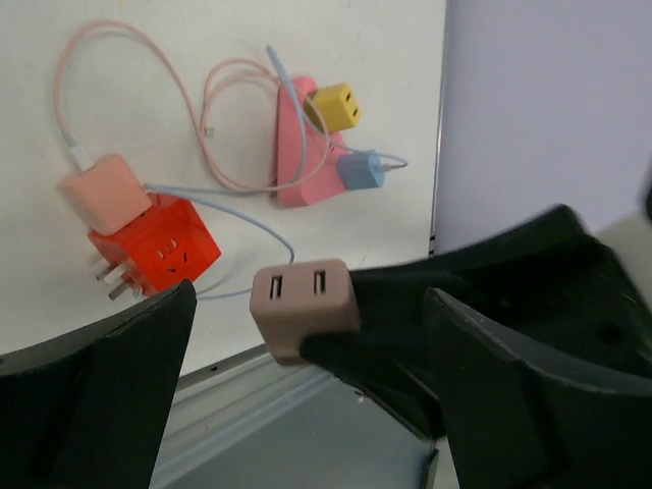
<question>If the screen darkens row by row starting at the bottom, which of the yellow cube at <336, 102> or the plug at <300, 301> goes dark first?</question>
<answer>The plug</answer>
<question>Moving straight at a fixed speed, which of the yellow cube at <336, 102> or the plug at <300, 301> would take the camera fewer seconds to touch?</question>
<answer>The plug</answer>
